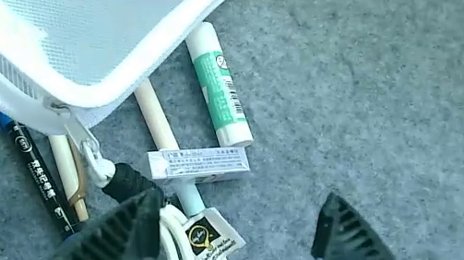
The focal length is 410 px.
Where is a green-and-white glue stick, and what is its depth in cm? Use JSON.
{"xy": [219, 87], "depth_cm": 24.8}
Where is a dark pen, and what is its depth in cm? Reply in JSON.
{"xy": [39, 174], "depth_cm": 23.3}
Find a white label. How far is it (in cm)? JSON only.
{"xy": [198, 162], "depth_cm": 22.8}
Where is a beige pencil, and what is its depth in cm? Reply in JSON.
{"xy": [154, 116], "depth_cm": 24.6}
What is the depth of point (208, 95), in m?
0.250
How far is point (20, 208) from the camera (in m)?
0.235
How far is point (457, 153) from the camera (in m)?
0.265
